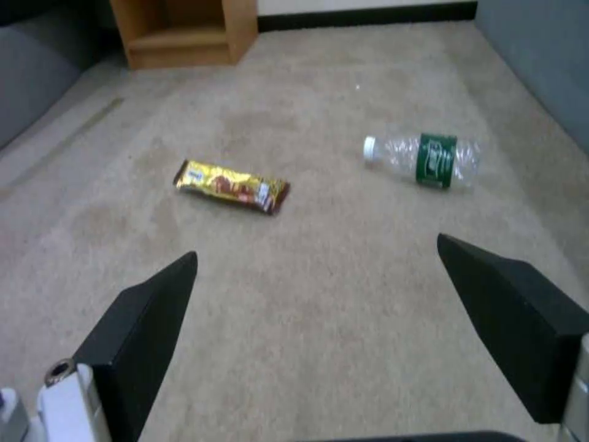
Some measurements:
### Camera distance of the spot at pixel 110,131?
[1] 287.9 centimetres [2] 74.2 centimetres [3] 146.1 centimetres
[2]

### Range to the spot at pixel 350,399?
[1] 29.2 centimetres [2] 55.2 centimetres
[1]

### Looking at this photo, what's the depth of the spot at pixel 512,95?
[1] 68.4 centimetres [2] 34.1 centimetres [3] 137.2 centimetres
[1]

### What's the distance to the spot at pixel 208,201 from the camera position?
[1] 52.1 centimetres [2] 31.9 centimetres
[1]

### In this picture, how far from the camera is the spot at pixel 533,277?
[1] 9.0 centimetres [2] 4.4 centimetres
[1]

